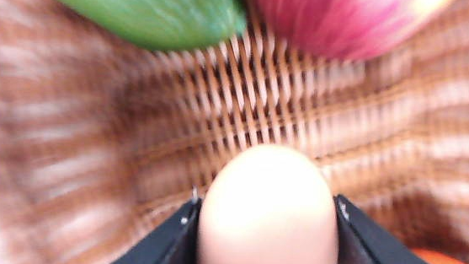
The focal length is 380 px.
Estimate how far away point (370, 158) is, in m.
0.186
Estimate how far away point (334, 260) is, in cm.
11.0
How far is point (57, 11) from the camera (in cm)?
15.5
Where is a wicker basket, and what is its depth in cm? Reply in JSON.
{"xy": [109, 127], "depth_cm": 16.7}
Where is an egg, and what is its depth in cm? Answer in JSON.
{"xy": [268, 231], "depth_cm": 10.3}
